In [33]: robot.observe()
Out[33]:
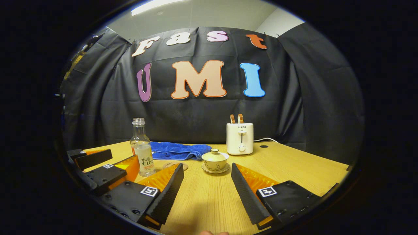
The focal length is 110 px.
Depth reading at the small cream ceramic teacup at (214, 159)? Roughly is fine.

290 mm

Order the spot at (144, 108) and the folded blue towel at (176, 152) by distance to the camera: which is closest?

the folded blue towel at (176, 152)

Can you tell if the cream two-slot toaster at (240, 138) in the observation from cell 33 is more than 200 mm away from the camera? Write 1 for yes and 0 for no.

1

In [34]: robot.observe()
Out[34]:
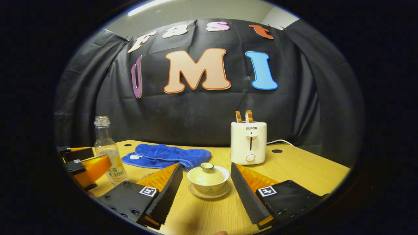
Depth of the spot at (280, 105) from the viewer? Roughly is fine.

488 mm

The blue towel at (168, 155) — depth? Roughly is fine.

351 mm

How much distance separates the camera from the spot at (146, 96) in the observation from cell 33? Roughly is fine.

649 mm

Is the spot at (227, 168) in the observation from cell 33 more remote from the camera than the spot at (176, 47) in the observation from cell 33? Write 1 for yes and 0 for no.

0

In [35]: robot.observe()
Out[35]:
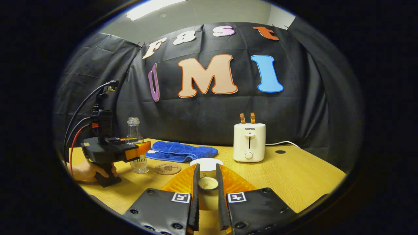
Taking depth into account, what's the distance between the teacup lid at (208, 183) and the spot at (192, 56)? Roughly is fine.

818 mm

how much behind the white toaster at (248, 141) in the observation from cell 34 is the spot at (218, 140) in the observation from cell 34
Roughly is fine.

275 mm

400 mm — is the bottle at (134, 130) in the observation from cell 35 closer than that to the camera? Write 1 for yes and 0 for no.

1

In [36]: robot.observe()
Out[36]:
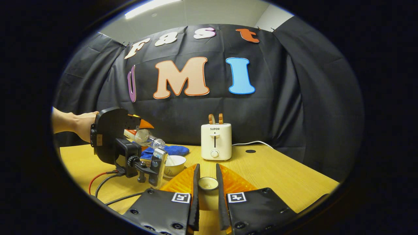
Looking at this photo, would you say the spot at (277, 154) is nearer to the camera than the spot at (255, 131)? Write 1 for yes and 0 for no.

1

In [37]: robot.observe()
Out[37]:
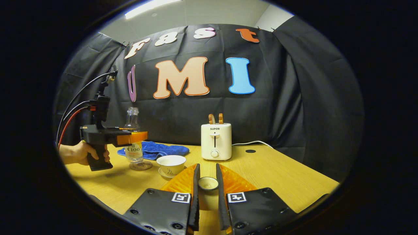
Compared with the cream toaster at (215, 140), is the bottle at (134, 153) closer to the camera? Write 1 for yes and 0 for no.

1

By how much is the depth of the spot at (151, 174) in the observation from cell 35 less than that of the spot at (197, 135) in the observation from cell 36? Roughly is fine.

416 mm

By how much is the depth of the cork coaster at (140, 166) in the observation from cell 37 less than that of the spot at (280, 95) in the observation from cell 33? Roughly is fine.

349 mm

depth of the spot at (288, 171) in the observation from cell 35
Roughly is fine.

230 mm

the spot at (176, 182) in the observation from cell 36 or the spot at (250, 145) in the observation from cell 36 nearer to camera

the spot at (176, 182) in the observation from cell 36

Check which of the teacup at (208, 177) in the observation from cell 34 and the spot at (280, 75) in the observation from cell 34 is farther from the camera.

the spot at (280, 75) in the observation from cell 34

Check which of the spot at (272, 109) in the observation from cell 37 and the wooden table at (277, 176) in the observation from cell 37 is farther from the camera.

the spot at (272, 109) in the observation from cell 37

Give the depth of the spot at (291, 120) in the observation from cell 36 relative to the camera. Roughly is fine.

526 mm

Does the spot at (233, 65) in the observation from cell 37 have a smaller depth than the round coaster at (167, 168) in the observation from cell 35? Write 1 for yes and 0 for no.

0

